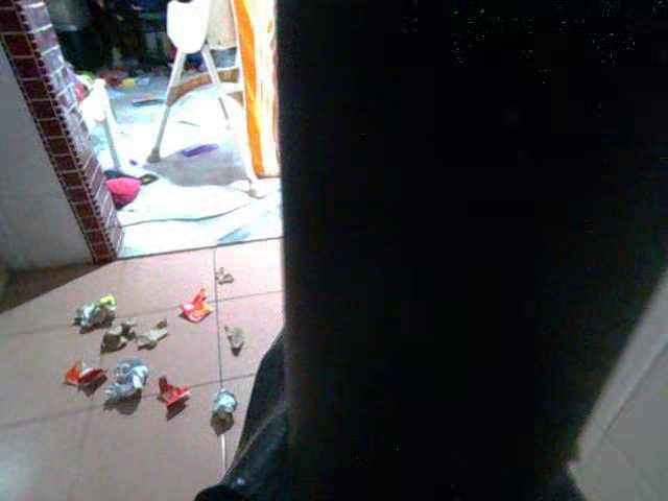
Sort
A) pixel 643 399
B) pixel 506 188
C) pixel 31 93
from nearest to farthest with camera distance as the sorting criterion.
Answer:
pixel 506 188 → pixel 643 399 → pixel 31 93

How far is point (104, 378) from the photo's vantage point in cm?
96.5

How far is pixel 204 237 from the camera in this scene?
1.404 m

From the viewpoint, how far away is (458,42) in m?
0.044

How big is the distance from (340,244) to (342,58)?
2.2cm

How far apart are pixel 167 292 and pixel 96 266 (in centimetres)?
28.1

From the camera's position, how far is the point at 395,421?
0.063m

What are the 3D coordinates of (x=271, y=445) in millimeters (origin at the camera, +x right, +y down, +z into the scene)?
(-9, 30, 63)

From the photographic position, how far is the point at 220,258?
131.3 cm

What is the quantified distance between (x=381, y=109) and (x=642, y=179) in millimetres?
32

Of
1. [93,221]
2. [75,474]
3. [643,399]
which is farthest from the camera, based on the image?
[93,221]

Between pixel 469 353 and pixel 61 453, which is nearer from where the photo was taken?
pixel 469 353

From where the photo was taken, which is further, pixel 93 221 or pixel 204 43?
pixel 204 43

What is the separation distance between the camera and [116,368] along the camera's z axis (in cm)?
97.6

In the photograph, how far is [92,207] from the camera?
47.93 inches

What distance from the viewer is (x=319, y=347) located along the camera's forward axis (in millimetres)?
61

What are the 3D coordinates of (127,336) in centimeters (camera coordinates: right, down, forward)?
(-51.2, 23.6, 106.1)

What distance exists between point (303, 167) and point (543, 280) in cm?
3.4

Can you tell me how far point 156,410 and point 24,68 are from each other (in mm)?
849

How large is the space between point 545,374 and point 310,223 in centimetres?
4.0

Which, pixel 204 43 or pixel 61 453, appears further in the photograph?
pixel 204 43

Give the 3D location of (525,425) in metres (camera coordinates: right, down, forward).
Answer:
(0.029, 0.028, 0.064)

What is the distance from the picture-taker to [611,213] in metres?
0.052
